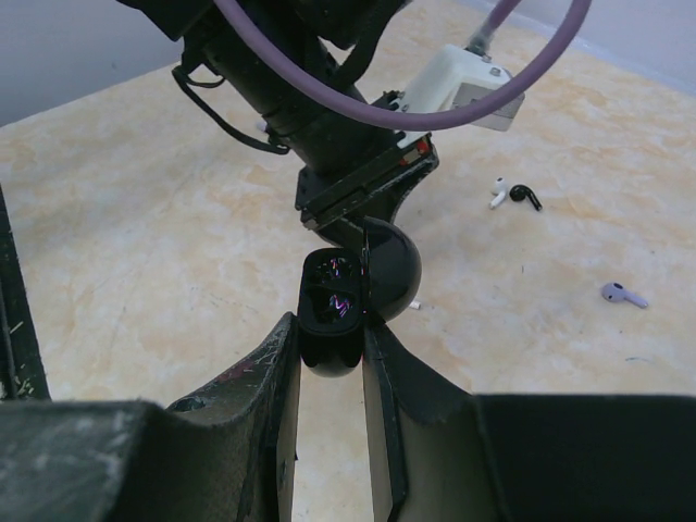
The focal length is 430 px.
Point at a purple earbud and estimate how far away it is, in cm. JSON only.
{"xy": [617, 294], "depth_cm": 32.0}
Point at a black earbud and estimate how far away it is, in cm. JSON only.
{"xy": [525, 196], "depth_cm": 40.3}
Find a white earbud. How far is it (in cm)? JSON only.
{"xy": [497, 195], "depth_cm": 40.6}
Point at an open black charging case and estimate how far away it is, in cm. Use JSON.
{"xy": [334, 309], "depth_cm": 13.1}
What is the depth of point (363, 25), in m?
0.215
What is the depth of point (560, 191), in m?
0.405
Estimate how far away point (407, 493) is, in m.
0.064
